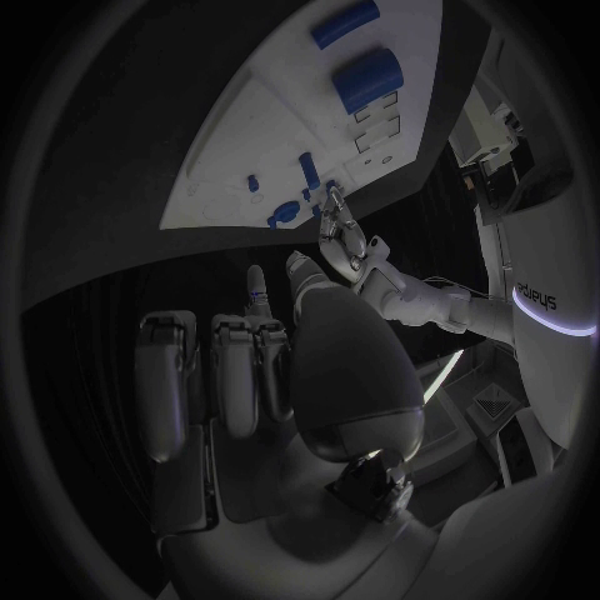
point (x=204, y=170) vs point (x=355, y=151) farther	Point (x=355, y=151).
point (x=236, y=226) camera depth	34.2 centimeters.
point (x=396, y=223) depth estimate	113.3 centimeters.
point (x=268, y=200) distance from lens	28.5 centimeters.
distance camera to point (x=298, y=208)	34.9 centimeters.
